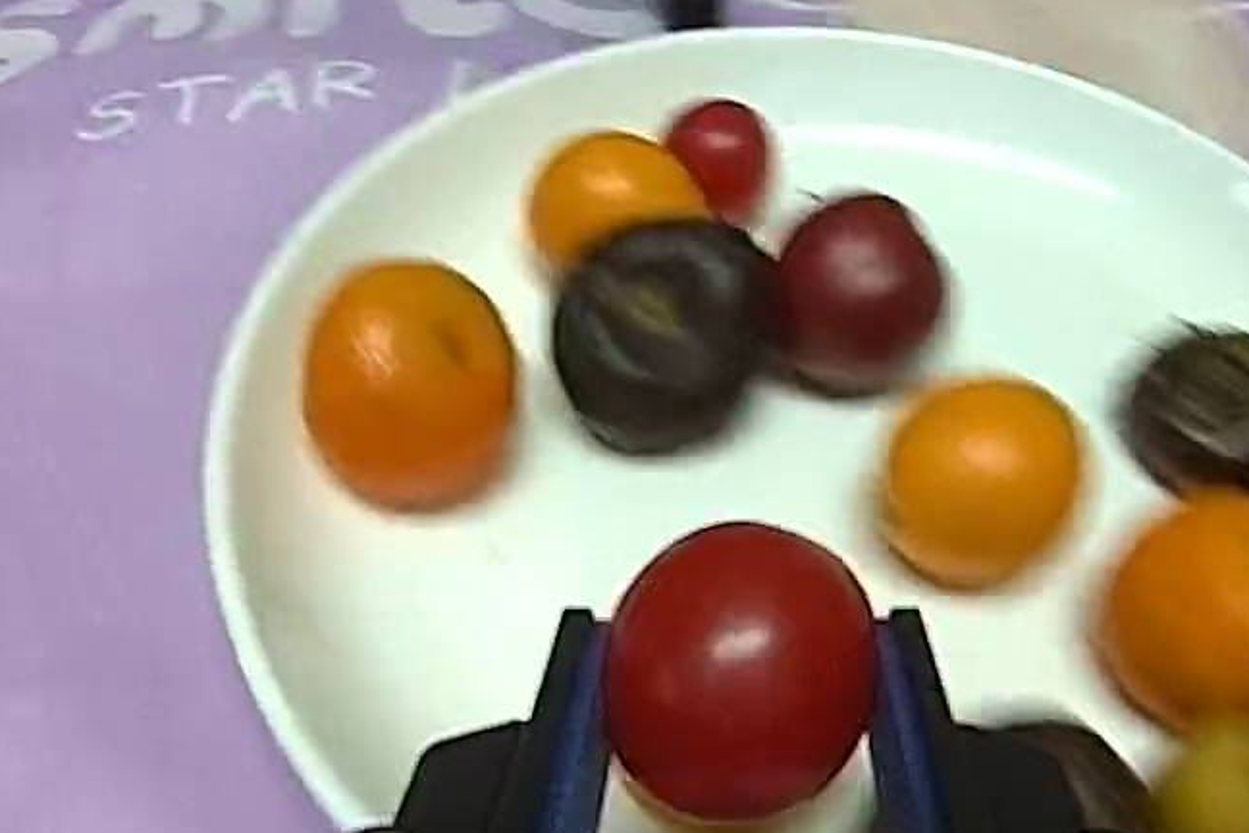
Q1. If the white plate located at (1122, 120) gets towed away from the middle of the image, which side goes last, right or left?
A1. Left.

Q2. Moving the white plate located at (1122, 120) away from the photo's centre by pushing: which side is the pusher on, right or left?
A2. Left.

